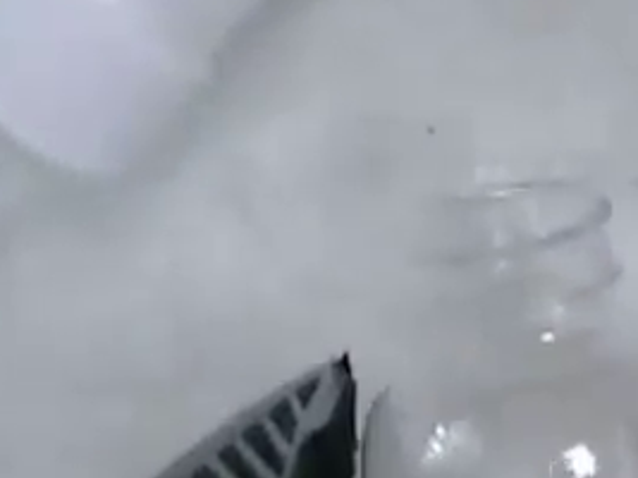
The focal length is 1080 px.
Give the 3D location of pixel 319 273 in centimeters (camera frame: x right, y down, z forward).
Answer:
(0.0, 0.5, 14.1)

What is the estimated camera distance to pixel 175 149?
0.464 feet

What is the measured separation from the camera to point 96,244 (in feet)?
0.485

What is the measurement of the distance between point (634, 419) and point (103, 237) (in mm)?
73

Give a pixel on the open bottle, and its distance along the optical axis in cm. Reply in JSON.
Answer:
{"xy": [519, 252], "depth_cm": 13.4}

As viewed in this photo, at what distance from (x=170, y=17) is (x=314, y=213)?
0.030 metres

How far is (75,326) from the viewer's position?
6.00 inches

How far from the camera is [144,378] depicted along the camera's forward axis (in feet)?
0.499

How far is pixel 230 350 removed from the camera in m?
0.148

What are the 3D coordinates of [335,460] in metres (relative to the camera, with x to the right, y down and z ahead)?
(0.002, 0.025, 0.122)

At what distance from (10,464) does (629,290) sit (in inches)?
3.60

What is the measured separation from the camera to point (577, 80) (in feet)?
0.416

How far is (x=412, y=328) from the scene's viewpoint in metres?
0.139

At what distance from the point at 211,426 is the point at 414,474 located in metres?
0.032

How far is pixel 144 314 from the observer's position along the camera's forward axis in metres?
0.149
